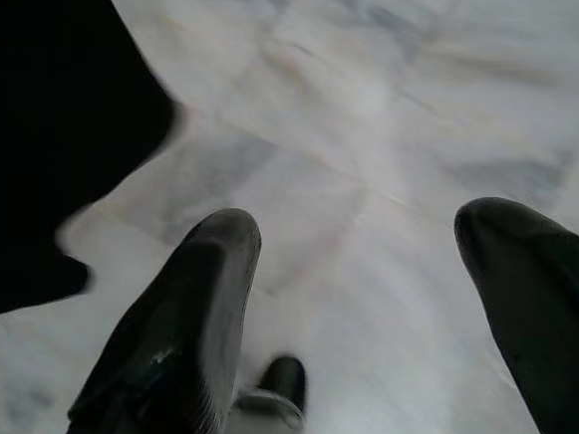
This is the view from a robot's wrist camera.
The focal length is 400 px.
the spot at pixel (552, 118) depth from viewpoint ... 0.766m
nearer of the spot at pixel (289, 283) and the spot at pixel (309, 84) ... the spot at pixel (289, 283)
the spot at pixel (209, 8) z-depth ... 0.833m
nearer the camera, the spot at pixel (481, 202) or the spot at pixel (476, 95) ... the spot at pixel (481, 202)
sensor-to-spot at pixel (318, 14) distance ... 0.804m
